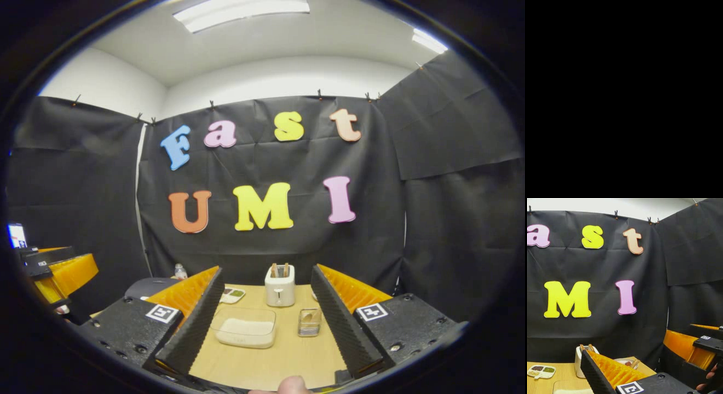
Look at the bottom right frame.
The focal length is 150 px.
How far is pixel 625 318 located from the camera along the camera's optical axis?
1070mm

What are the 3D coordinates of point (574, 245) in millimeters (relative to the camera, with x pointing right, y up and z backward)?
(-340, 417, -962)

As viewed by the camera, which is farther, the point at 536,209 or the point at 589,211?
the point at 589,211

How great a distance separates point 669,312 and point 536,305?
3.210 ft

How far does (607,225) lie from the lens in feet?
3.561

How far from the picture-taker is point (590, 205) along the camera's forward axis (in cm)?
120.7

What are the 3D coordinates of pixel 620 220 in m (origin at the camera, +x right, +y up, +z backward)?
(0.031, 0.718, -1.133)

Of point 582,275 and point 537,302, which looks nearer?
point 537,302

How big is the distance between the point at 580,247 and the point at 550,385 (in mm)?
1009

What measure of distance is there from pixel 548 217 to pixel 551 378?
126.3cm

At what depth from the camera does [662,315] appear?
3.734ft

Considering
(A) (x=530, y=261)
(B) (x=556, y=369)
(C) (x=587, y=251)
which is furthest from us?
(C) (x=587, y=251)

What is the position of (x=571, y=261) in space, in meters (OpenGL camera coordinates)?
(-0.362, 0.274, -0.949)

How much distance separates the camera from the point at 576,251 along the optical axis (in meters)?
0.963

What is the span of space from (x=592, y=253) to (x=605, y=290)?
0.314 metres

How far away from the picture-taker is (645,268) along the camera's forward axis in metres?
1.088

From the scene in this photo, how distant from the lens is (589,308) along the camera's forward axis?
98.0 centimetres

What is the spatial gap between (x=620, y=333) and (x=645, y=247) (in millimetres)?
752

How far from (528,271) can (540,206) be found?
0.706 m

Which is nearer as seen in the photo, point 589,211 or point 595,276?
point 595,276

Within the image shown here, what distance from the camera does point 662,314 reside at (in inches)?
44.80

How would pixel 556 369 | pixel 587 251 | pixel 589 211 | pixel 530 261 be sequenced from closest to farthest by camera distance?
pixel 556 369 < pixel 530 261 < pixel 587 251 < pixel 589 211

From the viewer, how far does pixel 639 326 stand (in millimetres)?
1109
